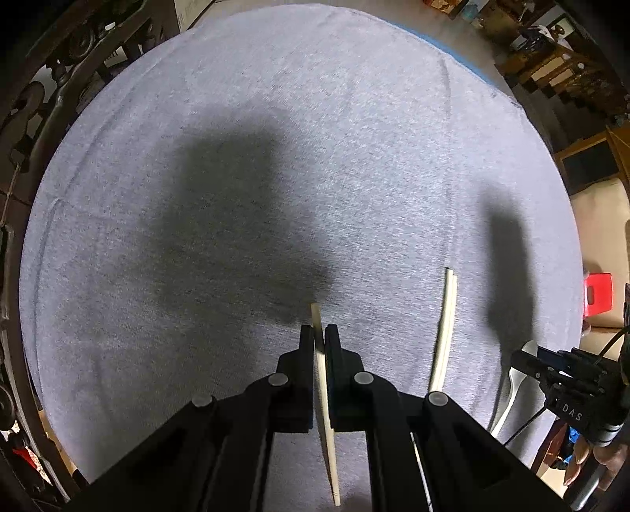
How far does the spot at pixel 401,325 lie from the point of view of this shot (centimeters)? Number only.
16.9
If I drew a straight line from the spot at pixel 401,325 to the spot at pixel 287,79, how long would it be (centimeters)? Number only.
23.4
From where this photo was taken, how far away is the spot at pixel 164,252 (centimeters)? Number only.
14.3
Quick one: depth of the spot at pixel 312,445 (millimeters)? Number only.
149
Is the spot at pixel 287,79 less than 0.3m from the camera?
yes
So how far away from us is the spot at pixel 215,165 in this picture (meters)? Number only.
0.154
